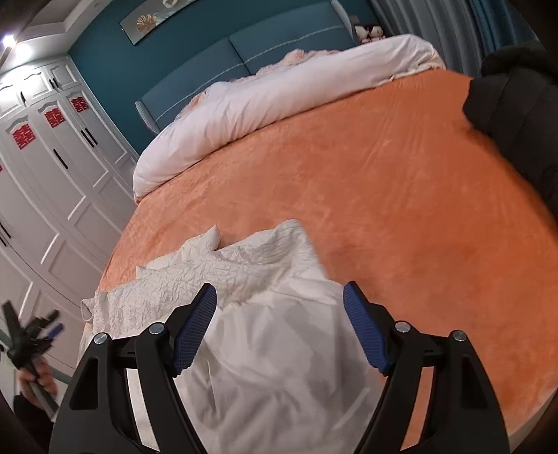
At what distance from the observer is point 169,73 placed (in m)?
1.20

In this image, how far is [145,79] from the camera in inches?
46.93

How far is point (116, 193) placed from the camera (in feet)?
4.48

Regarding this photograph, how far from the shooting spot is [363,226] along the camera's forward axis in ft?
0.92

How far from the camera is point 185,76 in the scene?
1234 millimetres

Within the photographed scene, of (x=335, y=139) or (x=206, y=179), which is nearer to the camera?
(x=335, y=139)

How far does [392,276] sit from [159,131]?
1900mm

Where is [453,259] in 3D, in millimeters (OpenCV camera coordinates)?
(201, 36, 188)

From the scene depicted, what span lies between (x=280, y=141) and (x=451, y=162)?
46.5cm

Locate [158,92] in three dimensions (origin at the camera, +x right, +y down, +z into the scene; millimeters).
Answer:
(-993, -1097, 1270)

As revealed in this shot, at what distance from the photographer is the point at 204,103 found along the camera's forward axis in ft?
2.71

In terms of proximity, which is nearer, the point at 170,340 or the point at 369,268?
the point at 170,340

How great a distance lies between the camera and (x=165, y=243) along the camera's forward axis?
0.52m

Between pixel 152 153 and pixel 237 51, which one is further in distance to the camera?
pixel 237 51

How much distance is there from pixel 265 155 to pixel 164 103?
142.3 cm

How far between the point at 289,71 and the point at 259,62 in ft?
2.70

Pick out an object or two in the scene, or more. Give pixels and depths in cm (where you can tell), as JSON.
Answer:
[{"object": "dark jacket", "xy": [517, 104]}, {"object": "wide bed", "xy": [400, 196], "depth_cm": 28.0}, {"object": "white duvet", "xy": [279, 97], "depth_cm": 68.1}, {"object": "cream garment", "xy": [279, 350]}]

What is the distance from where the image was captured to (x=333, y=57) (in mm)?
629
